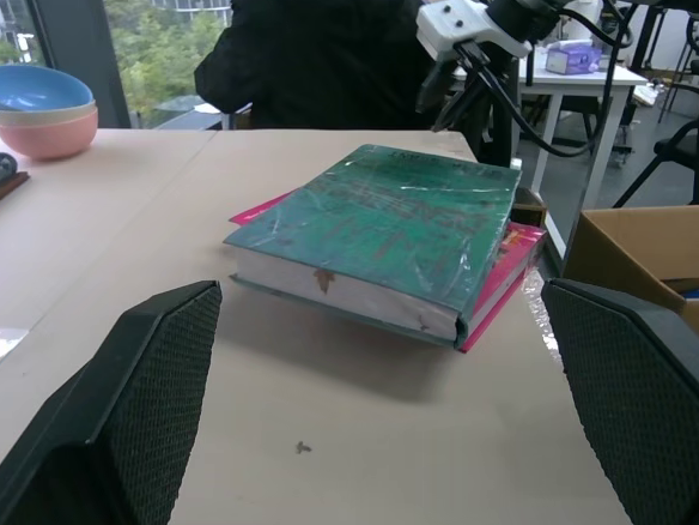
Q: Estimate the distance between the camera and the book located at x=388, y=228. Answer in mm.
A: 326
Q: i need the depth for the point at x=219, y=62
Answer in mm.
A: 983
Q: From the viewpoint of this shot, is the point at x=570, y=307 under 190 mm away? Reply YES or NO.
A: YES
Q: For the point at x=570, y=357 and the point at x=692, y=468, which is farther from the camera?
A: point at x=570, y=357
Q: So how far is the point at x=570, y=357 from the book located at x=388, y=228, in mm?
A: 237
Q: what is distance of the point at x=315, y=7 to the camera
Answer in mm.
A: 872
